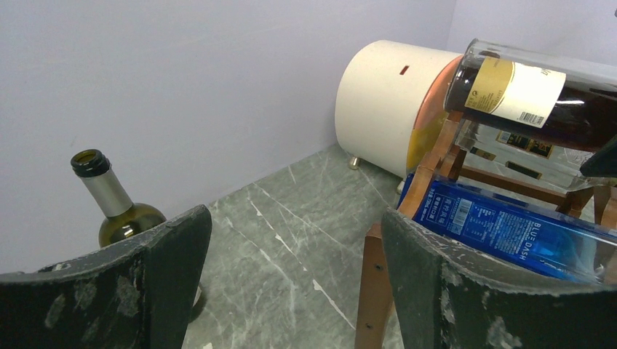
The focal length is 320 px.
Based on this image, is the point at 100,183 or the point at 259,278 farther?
the point at 259,278

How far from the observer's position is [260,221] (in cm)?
60.4

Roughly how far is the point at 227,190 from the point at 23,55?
379 mm

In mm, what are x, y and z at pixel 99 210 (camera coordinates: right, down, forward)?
(-357, 58, 533)

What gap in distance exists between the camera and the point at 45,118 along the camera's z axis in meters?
0.430

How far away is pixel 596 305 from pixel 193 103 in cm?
56.5

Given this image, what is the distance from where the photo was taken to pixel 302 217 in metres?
0.606

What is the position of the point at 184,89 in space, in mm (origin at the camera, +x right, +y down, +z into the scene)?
(-203, -144, 516)

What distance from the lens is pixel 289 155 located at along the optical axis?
71.6 cm

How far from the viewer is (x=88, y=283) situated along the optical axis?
6.7 centimetres

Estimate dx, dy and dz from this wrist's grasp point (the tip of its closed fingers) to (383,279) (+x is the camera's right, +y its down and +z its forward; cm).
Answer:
(6.9, 6.9, 11.3)

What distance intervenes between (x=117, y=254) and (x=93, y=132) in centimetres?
48.1

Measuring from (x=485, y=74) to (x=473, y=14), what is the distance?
53.8cm

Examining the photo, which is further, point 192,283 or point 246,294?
point 246,294

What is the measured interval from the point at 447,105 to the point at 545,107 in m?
0.096

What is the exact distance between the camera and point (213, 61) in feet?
1.703

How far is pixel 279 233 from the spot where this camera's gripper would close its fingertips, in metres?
0.443

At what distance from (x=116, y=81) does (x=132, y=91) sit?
2.5 centimetres

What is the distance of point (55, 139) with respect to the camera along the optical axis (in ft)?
1.474

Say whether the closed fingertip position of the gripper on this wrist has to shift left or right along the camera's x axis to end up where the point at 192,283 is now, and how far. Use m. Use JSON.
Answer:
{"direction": "left", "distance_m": 0.041}

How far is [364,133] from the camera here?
58.3 centimetres

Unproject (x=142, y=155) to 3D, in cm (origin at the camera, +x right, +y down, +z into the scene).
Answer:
(-28.0, -3.6, 53.0)

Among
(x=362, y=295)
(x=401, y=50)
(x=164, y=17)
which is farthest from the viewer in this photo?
(x=401, y=50)

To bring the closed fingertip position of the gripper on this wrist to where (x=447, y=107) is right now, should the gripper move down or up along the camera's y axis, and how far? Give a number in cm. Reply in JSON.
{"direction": "up", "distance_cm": 10.1}

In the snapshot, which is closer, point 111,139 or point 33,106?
point 33,106

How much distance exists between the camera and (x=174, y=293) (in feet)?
0.361

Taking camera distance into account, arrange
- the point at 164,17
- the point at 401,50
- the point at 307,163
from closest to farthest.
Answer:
the point at 164,17 → the point at 401,50 → the point at 307,163
